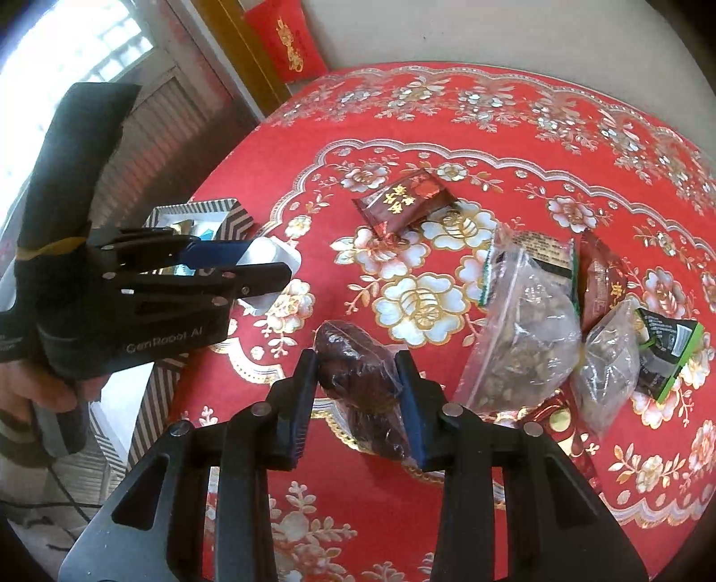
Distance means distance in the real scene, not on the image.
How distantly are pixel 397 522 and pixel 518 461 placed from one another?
115 mm

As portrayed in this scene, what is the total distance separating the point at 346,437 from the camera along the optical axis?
0.159 metres

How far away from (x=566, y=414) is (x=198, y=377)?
283 millimetres

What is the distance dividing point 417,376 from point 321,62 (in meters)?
0.663

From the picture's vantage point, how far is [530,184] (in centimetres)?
19.7

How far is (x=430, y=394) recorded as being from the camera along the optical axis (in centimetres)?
8.5

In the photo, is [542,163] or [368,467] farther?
[542,163]

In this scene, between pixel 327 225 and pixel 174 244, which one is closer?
pixel 174 244

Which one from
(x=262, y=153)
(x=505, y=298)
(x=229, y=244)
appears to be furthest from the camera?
(x=262, y=153)

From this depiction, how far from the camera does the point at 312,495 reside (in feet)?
0.477

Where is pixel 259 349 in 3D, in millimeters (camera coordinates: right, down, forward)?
(-76, 45, 207)

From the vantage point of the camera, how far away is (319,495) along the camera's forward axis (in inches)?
5.68

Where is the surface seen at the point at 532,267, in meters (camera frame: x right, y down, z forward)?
(0.095, -0.013, 0.125)

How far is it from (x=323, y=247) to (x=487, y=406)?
17.5 centimetres

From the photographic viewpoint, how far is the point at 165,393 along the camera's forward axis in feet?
0.663

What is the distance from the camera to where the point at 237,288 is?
0.431 ft

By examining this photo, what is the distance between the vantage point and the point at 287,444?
0.217ft
